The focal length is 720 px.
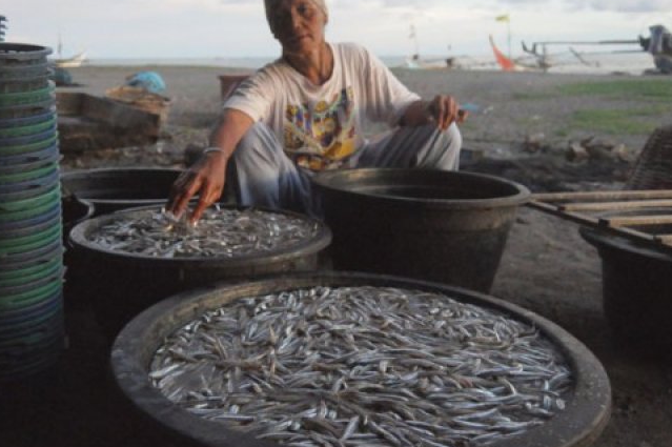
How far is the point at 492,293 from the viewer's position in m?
4.90

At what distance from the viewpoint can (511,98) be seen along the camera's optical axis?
21.3 metres

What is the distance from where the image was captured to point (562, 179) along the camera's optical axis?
8.53m

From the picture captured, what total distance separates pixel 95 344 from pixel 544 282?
10.2ft

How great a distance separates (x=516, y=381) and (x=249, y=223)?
1.96 meters

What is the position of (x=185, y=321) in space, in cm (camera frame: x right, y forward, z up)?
(-54, 255, -35)

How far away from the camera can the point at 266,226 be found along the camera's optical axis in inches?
149

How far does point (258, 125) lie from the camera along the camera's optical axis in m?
4.58

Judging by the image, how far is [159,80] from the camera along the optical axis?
20745mm

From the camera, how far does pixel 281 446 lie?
5.38 feet

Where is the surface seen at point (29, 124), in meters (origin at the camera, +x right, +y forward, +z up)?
(-1.18, 2.74, 0.38)

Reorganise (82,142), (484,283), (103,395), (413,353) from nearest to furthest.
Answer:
(413,353) → (103,395) → (484,283) → (82,142)

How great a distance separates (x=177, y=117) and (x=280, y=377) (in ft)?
49.3

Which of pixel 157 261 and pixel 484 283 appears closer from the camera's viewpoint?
pixel 157 261

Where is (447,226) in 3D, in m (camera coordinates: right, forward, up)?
(0.58, 3.82, -0.02)

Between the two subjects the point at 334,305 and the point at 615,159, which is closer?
the point at 334,305

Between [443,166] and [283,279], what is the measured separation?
222 centimetres

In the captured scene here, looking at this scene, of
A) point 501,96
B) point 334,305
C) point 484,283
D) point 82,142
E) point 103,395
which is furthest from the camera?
point 501,96

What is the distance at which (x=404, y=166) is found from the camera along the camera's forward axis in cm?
491

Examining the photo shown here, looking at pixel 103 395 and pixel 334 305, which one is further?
pixel 103 395

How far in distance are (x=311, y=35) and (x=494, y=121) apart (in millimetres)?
11954

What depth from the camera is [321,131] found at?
4830 mm

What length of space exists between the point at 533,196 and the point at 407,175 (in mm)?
823
